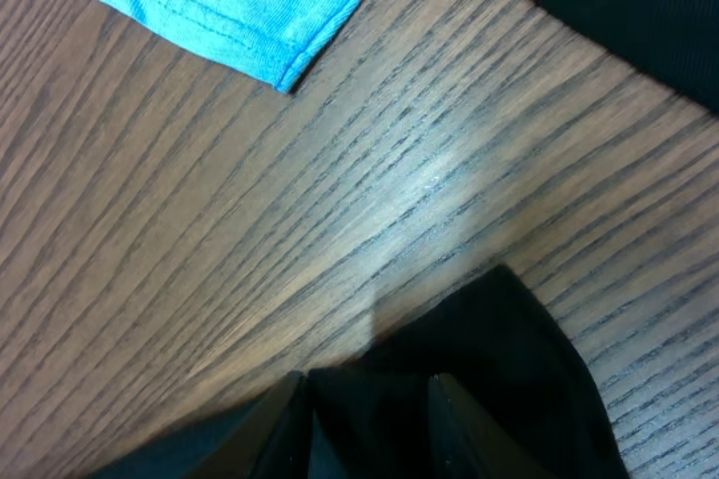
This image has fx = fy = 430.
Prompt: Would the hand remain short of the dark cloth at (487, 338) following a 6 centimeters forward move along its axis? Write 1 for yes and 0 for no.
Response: 0

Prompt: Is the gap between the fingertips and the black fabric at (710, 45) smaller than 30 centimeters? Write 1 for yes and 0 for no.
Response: 1

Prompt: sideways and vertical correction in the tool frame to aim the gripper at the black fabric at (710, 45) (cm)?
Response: right by 8.1, up by 7.0

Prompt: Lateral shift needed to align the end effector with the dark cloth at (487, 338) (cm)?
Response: right by 3.5

